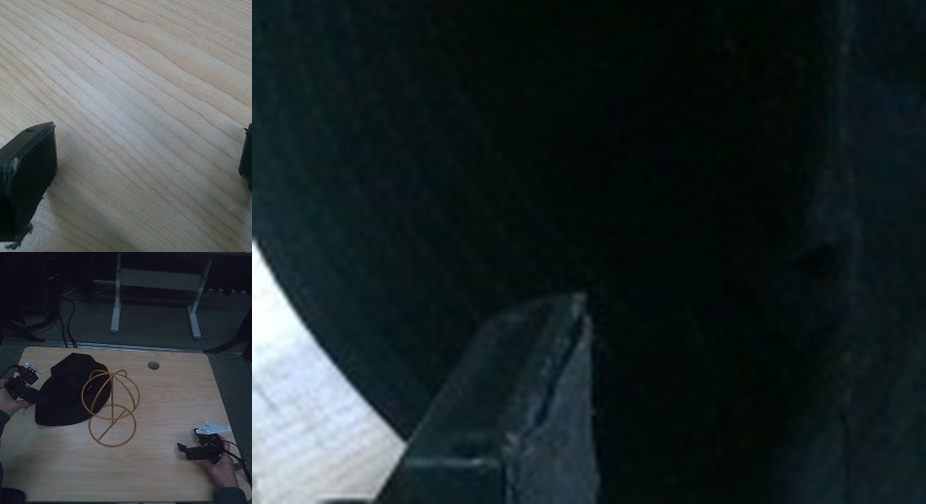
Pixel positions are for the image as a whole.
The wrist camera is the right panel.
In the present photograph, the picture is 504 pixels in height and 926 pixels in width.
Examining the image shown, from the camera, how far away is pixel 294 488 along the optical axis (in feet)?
0.680

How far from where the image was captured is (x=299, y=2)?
216 millimetres

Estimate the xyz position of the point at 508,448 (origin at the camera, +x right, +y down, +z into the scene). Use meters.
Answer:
(-0.006, 0.015, 0.076)

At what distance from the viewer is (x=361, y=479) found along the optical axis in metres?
0.206

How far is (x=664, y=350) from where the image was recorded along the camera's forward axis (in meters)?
0.181

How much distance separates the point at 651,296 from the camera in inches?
7.22

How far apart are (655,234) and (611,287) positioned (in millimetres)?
14

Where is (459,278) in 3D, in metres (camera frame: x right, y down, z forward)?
(-0.025, 0.006, 0.197)

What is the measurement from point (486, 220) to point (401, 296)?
0.079 ft

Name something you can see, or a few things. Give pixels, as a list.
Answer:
- hat [736,145]

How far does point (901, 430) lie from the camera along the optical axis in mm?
178

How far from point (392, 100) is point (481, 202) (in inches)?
1.13

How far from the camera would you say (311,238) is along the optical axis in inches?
8.27

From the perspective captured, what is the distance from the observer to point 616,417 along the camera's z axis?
0.182 metres
